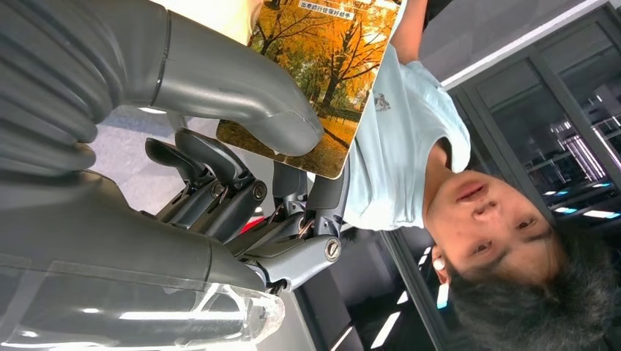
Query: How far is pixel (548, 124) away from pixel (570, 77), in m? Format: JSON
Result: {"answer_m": 0.48}
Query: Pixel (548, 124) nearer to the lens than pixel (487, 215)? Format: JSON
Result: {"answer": false}
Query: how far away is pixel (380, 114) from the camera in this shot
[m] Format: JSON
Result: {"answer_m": 0.53}
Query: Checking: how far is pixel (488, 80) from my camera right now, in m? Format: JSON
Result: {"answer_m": 3.32}
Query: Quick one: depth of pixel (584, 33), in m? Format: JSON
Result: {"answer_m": 2.98}
